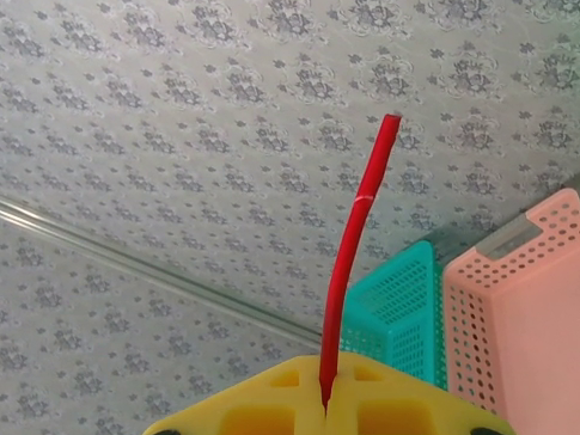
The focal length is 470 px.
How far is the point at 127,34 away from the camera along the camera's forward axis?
542 mm

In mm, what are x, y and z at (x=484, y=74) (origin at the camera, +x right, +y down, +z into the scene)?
(206, -151, 475)

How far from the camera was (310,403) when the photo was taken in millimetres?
72

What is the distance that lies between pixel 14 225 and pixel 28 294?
0.459 ft

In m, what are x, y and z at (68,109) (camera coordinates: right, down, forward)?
(-0.311, -0.153, 0.669)

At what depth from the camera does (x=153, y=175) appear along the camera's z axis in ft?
2.460

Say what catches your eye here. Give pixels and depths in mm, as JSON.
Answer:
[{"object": "wall", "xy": [175, 56], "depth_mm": 553}]

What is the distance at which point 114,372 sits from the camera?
88.5cm

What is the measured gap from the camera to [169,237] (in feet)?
2.941

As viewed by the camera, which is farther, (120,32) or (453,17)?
(120,32)

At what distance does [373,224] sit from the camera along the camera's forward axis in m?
0.727

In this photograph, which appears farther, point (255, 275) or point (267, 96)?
point (255, 275)

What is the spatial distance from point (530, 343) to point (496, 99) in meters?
0.289

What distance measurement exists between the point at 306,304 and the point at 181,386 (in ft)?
0.966

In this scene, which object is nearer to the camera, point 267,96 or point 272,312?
point 267,96

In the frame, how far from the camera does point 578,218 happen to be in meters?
0.500

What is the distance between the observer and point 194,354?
965 mm
